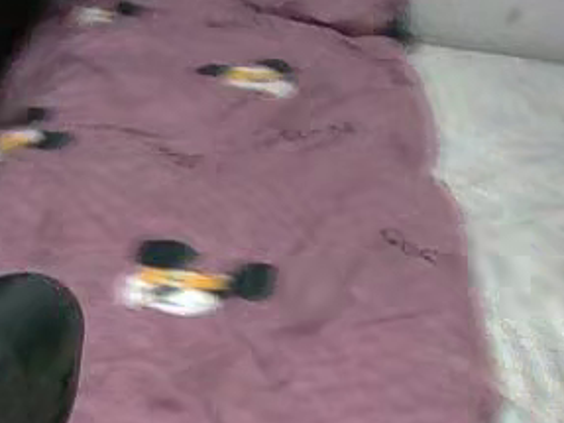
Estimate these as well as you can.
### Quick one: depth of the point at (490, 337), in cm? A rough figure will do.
roughly 68cm

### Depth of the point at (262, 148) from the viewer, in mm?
roughly 888mm

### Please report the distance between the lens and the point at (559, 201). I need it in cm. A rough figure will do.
roughly 92cm

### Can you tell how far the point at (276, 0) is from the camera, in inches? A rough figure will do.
roughly 50in

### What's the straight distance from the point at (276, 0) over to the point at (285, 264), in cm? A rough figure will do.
roughly 68cm

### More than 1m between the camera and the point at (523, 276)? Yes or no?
no

